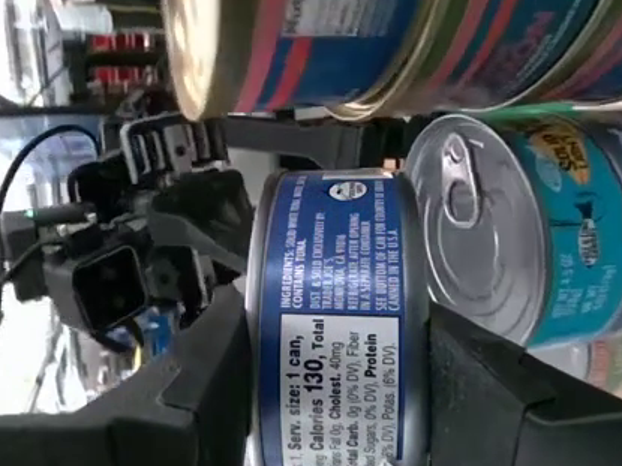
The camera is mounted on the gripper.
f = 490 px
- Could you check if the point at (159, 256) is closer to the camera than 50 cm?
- Yes.
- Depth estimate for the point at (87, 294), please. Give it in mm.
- 276 mm.
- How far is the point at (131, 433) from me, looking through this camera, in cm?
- 4.5 cm.
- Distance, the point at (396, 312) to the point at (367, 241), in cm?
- 1.5 cm.
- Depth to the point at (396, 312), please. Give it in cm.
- 9.1 cm.
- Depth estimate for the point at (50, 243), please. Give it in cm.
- 30.2 cm.
